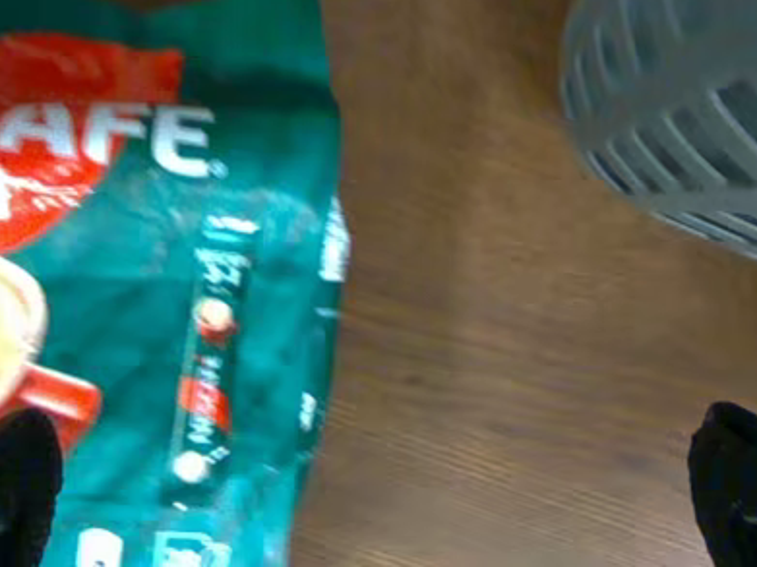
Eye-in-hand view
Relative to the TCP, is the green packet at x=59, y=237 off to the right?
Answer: No.
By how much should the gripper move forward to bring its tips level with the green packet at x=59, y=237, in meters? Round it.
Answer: 0.08
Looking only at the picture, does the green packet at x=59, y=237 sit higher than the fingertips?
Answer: Yes.
